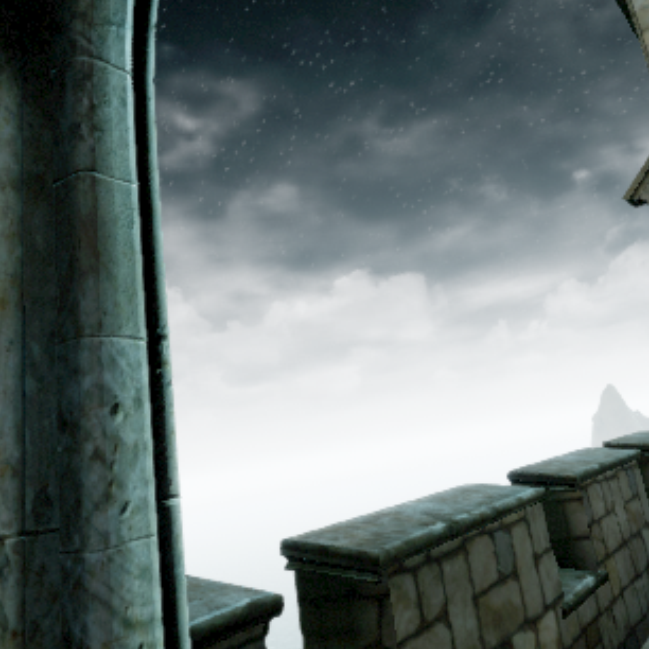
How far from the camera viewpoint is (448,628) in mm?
4059

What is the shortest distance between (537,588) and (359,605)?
6.29ft

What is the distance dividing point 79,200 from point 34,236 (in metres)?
0.12

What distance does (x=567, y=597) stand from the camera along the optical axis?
5507mm

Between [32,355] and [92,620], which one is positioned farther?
[32,355]

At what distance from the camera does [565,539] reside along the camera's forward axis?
632 centimetres

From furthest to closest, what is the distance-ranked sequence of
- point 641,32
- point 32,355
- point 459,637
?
point 641,32 > point 459,637 > point 32,355

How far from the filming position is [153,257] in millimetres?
1679

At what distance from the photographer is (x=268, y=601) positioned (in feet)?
9.87

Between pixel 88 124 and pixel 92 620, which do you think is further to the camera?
pixel 88 124

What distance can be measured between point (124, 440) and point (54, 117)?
0.74 metres

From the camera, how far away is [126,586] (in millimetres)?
1364

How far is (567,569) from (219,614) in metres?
4.42

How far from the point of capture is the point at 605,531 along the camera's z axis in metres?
6.51

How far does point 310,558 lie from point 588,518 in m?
3.42

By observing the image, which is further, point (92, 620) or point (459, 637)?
point (459, 637)

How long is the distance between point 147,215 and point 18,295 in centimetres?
40

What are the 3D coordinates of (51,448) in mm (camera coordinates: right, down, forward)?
(-517, 225, 1419)

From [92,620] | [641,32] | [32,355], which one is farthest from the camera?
[641,32]

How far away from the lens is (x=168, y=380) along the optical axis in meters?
1.64

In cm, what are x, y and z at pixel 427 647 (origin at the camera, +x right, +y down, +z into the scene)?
(57, 169, 386)

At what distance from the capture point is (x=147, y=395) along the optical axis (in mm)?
1485

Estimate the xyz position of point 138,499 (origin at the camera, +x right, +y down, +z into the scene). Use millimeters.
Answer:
(-350, 324, 1418)
